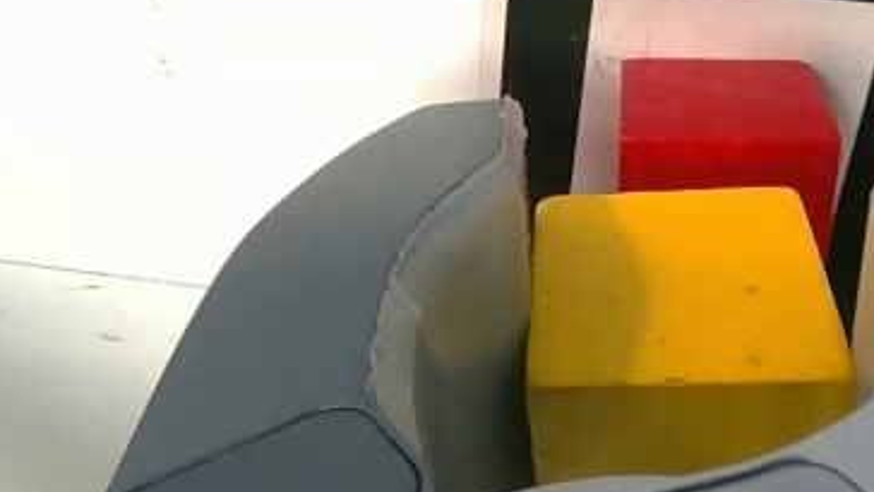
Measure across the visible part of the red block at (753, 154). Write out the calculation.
Real size ~ 3.9 cm
Edges: (621, 147), (839, 159)
Size in the image = sqrt((839 - 621)**2 + (159 - 147)**2) = 218 px
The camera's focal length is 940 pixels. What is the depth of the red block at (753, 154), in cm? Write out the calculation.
Distance = focal length * real size / size in the image = 940 * 3.9 / 218 = 16.8 cm
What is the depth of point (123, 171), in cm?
22.8
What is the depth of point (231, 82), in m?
0.214
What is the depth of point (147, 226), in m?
0.235
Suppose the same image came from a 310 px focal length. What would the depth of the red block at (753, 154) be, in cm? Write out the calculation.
Distance = focal length * real size / size in the image = 310 * 3.9 / 218 = 5.5 cm
